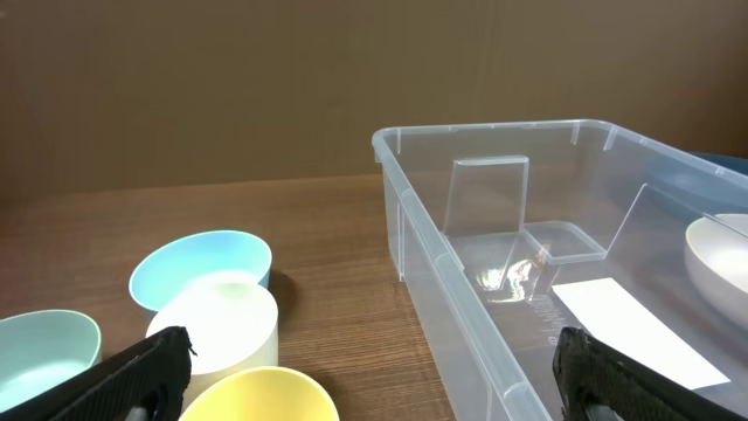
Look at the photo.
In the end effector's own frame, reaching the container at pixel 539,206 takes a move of 0.203 metres right, 0.129 metres down and 0.356 metres forward.
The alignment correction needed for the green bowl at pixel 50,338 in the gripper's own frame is 0.251 metres left and 0.144 metres down.
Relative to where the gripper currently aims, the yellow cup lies 0.057 metres left and 0.106 metres down.
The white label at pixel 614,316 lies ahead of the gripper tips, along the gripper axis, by 0.195 metres.
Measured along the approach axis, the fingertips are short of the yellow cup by 0.069 metres.
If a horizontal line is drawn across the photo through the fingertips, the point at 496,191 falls above it.
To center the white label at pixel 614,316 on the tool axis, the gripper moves 0.218 metres right and 0.164 metres down.
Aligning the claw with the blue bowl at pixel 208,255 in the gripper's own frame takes 0.173 metres left and 0.141 metres down.
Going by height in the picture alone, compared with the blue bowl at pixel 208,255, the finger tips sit lower.
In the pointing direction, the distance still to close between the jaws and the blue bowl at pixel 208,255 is 0.261 metres.
